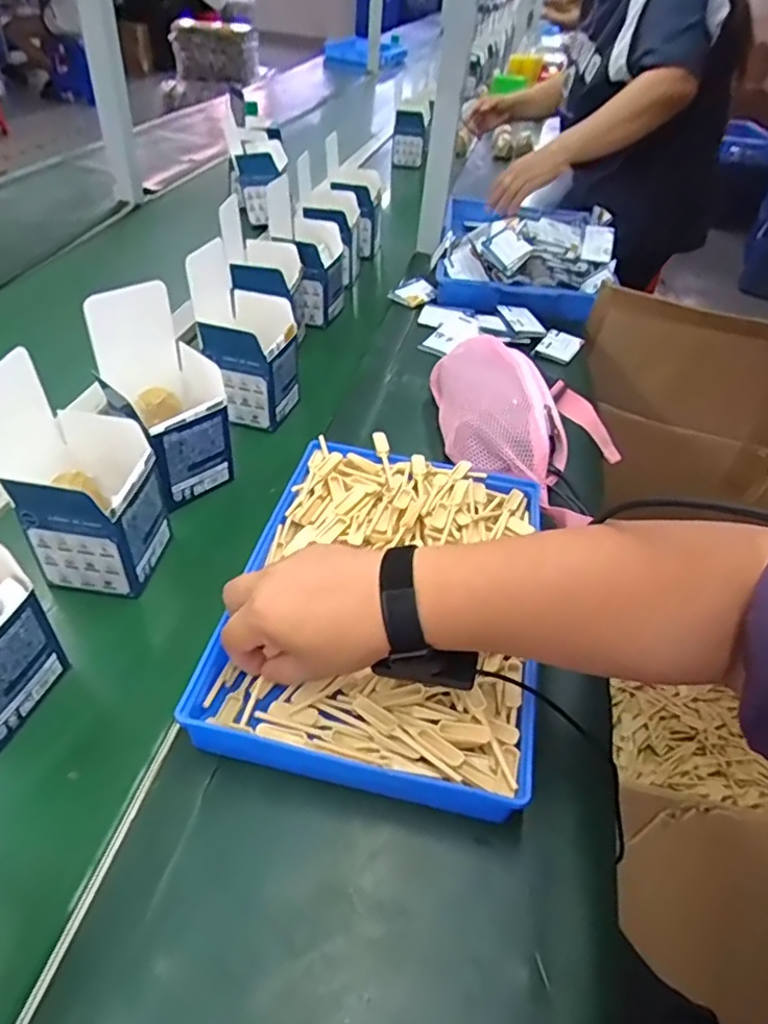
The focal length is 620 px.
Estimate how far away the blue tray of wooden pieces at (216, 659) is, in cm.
50.9
